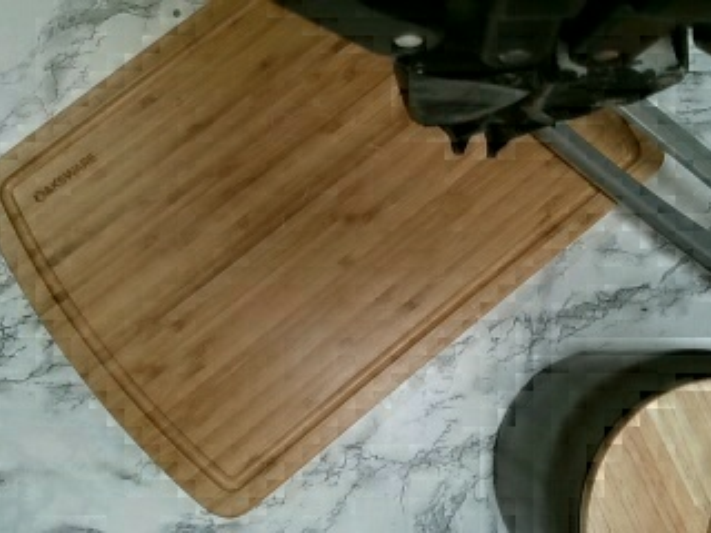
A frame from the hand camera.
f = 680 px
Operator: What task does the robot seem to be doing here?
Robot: The gripper is held over a wooden board, but it isn't clear what task it is doing.
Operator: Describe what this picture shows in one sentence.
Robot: A black gripper hangs over a rectangular wooden cutting board on a marble-patterned surface, with a round wooden object partly in view at the lower right.
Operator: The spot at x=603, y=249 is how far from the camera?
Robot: 0.491 m
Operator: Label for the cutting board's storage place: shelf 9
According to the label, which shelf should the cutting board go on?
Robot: Shelf 9
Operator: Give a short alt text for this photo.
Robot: Gripper above a wooden cutting board
